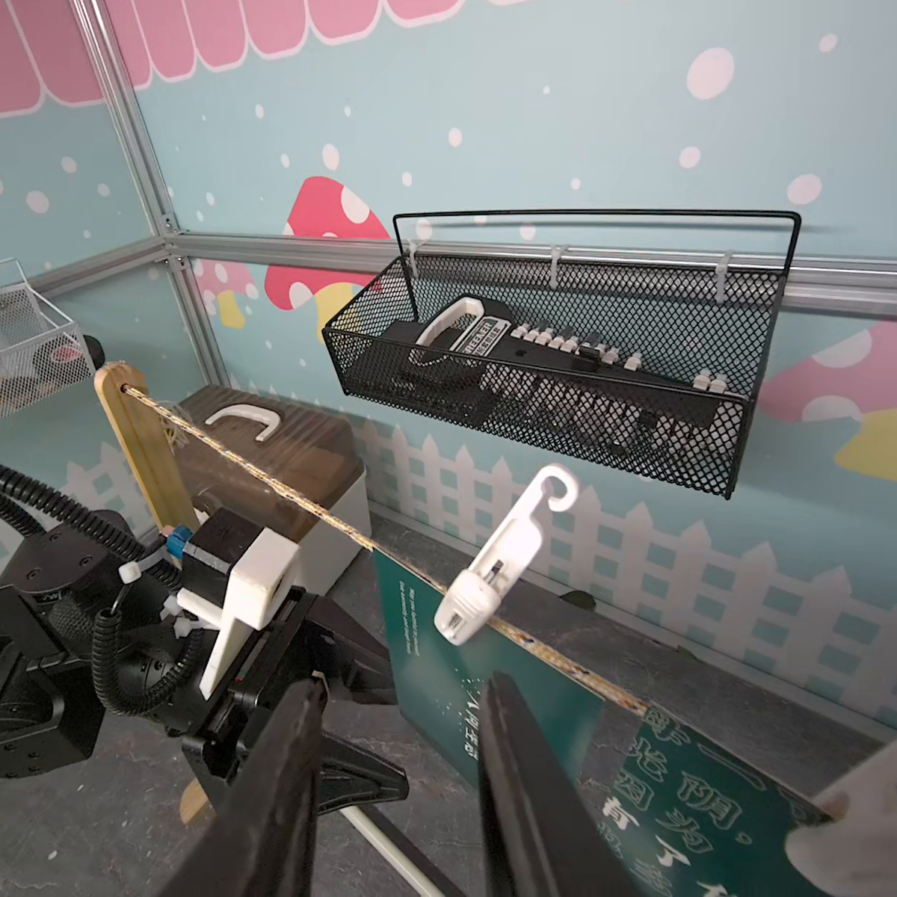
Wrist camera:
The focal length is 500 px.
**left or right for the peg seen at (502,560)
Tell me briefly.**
Hmm, right.

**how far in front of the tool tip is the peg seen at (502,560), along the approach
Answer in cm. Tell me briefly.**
6.8cm along the approach axis.

